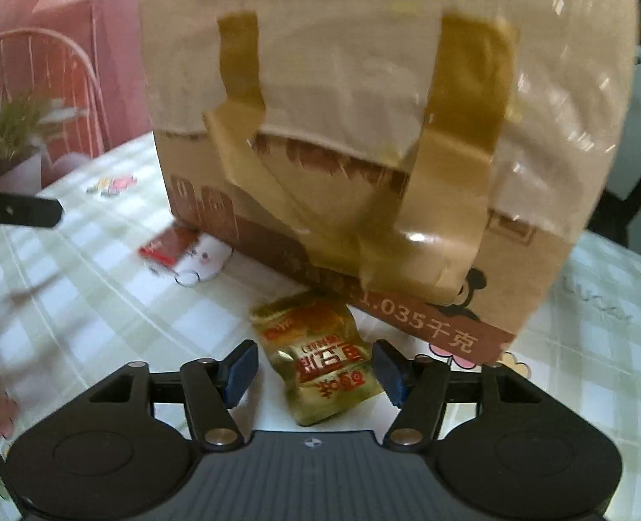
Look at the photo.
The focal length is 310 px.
I want to know how far the spot at pixel [330, 257] is from the camera. (in inches) Leave out the unit.
3.9
From the camera, how far is the spot at pixel [420, 416]? (in inches) Leave out the unit.
2.5
How much distance separates the camera from the spot at pixel [281, 120]? (in inches) Leave out the unit.
5.5
Order the spot at pixel [318, 60] and the spot at pixel [293, 362] by distance to the camera: which is closest?
spot at pixel [318, 60]
what depth is the spot at pixel [288, 400] at
(in inches) Leave out the unit.
5.8
Where along the depth axis is the spot at pixel [93, 373], counting from the camera? (in inches) Leave out the unit.
5.9
How far from the spot at pixel [330, 257] is the spot at pixel [318, 60]? (in inches) Leave out the unit.
3.3
